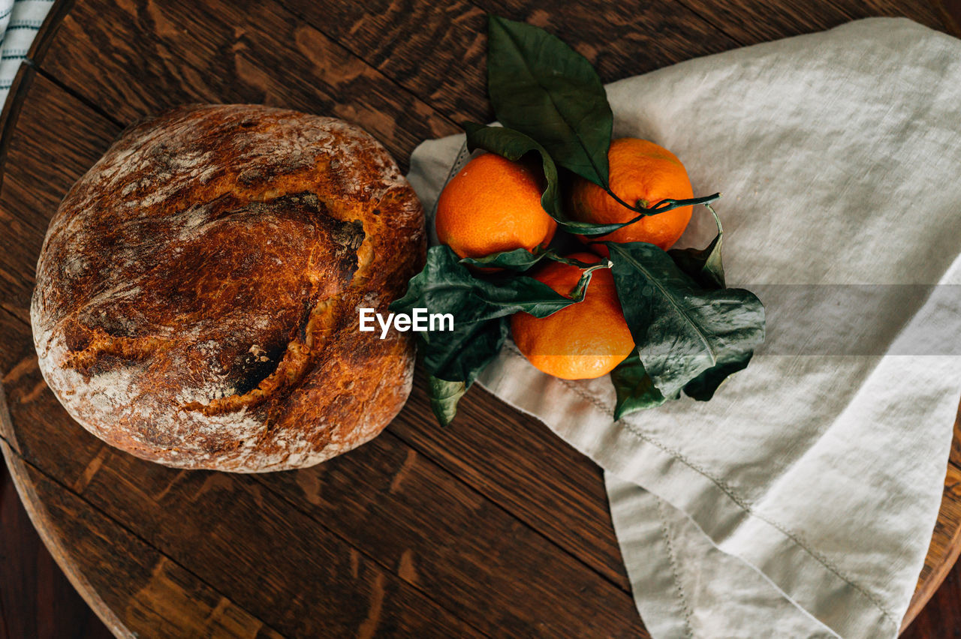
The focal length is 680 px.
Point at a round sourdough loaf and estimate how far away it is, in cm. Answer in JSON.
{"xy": [230, 289], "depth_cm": 34.4}
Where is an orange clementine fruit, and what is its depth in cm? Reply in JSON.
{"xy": [637, 187], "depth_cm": 35.6}
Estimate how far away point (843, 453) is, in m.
0.420
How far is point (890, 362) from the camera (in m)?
0.412
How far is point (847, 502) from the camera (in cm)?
42.0
